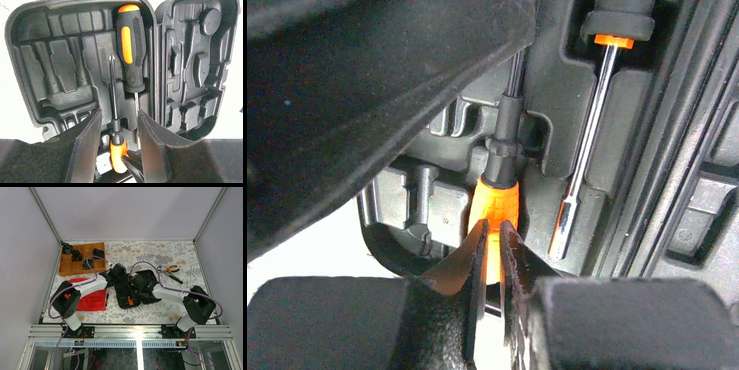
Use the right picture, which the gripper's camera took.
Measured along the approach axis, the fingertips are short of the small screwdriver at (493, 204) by 0.005 metres.
